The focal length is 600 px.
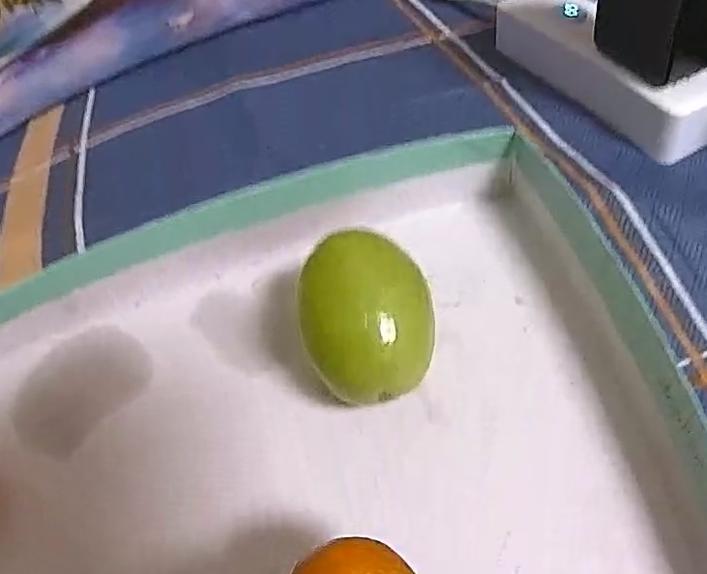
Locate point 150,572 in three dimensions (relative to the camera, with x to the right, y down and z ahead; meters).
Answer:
(-0.060, 0.079, 0.149)

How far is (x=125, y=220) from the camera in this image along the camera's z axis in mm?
236

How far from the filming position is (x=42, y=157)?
29.3cm

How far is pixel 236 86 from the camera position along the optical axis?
11.58 inches

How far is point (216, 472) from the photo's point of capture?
165 mm

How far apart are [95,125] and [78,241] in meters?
0.102

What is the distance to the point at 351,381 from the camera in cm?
15.3

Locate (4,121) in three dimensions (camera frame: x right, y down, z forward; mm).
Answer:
(-216, -120, 324)

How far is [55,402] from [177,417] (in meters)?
0.052

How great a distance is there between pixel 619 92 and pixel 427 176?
101 mm

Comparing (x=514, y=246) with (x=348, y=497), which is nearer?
(x=348, y=497)

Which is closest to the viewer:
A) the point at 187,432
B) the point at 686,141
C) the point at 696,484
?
the point at 696,484

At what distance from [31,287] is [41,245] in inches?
2.03

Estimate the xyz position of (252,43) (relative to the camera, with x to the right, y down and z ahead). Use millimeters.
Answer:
(-57, -147, 326)

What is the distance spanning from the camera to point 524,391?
0.167m

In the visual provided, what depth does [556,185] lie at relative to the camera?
0.594ft

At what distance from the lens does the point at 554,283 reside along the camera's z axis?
0.613 ft

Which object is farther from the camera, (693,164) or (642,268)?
(693,164)

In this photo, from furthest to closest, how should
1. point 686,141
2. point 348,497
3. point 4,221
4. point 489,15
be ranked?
1. point 489,15
2. point 4,221
3. point 686,141
4. point 348,497

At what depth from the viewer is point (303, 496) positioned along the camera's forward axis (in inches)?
6.17

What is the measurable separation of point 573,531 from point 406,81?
0.708ft

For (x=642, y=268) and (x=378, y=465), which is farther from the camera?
(x=642, y=268)

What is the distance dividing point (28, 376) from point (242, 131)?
14.1 cm
